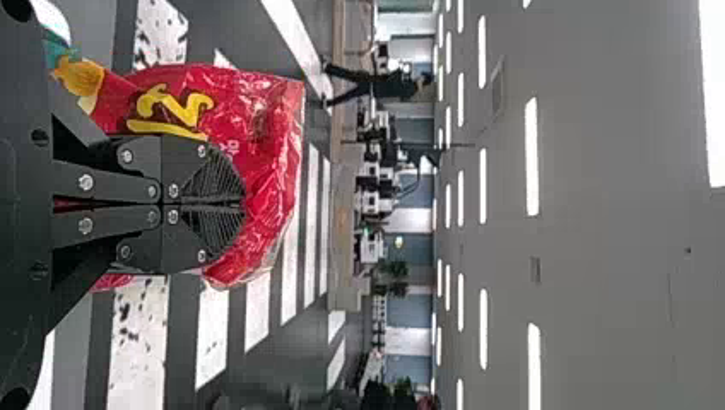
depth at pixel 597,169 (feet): 8.9
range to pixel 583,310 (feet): 9.4
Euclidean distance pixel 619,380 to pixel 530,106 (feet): 9.1
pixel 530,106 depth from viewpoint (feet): 13.2
